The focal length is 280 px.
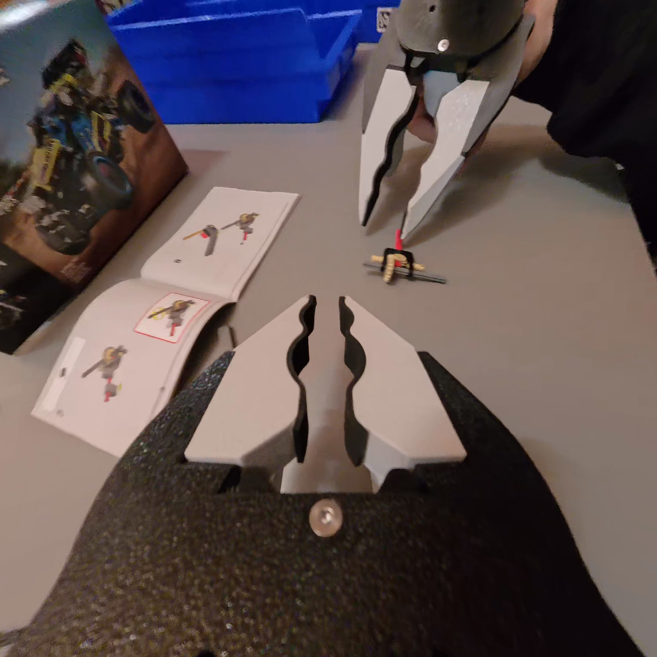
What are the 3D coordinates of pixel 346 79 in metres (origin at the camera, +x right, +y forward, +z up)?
(0.026, 0.408, 0.368)

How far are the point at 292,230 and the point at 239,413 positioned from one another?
22.0 cm

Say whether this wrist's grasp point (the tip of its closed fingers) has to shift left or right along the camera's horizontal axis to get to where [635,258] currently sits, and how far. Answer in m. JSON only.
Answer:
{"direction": "right", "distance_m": 0.222}

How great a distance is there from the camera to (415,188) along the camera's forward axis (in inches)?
10.56

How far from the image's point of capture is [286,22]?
0.880ft

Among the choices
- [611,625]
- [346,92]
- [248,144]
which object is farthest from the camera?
[346,92]

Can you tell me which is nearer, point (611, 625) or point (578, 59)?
point (611, 625)

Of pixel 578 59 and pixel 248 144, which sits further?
pixel 248 144

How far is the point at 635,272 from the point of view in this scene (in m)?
0.19

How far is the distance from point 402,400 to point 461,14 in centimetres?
23.3

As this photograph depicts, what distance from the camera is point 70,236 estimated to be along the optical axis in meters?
0.23

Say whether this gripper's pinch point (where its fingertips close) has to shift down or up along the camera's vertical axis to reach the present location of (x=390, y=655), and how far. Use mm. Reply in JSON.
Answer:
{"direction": "down", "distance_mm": 58}

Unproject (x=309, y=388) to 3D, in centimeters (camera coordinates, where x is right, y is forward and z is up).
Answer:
(-1.2, 18.3, -4.0)

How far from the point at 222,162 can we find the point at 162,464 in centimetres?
37.1

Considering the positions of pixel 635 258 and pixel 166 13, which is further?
pixel 166 13

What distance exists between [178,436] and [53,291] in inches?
10.37

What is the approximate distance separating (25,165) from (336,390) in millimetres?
276

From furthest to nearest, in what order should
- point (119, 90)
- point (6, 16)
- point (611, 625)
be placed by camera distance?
point (119, 90)
point (6, 16)
point (611, 625)

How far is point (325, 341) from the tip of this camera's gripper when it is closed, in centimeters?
5.2

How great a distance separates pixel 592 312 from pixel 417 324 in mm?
113

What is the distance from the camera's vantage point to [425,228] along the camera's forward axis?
24.1cm

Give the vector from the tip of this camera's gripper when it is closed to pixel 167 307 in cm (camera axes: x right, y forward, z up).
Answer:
(-12.1, 5.4, 0.2)

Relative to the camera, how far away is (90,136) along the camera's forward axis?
23.1 cm

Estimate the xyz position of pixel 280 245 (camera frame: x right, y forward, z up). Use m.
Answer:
(-0.044, 0.253, 0.076)

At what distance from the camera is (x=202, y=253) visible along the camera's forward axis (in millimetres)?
254

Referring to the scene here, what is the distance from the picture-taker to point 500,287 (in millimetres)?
202

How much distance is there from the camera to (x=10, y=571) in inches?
5.99
